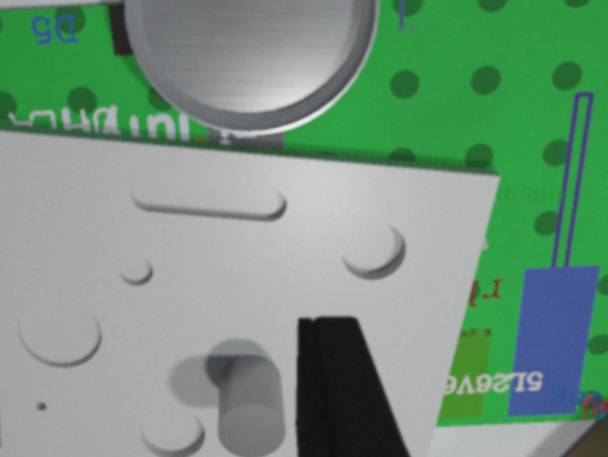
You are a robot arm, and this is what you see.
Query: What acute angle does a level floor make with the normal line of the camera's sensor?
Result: 64°.
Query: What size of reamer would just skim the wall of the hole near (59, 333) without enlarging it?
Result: 3.9 cm.
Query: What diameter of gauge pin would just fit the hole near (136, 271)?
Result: 1.5 cm.
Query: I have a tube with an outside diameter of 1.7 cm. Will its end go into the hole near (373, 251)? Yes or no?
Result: Yes.
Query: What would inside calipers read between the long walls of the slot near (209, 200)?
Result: 1.6 cm.
